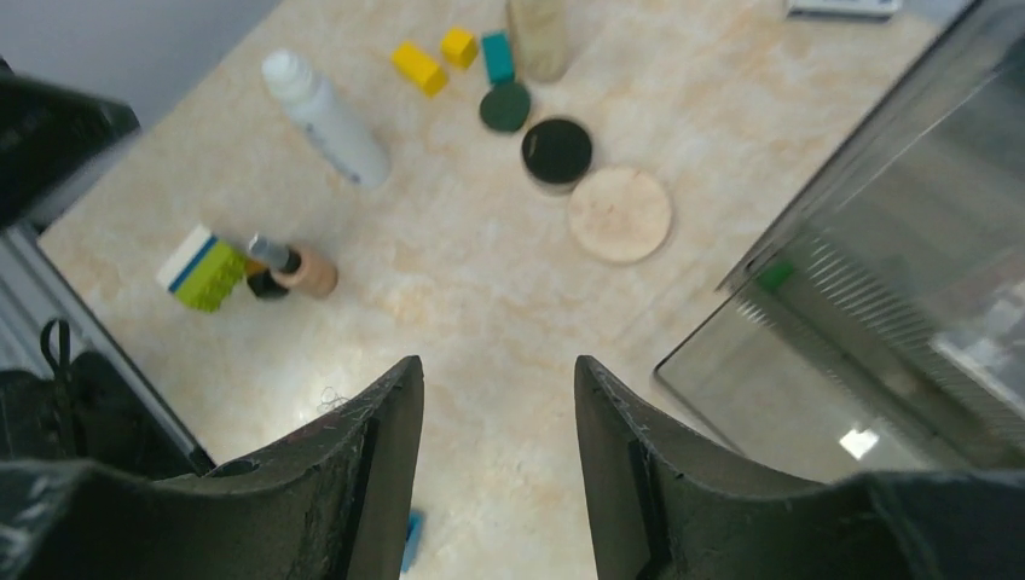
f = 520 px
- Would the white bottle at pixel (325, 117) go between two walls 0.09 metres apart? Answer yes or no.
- Yes.
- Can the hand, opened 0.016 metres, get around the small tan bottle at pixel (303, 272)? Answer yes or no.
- No.
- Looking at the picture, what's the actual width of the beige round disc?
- About 0.085 metres.
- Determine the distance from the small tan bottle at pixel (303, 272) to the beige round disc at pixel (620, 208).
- About 0.267 metres.
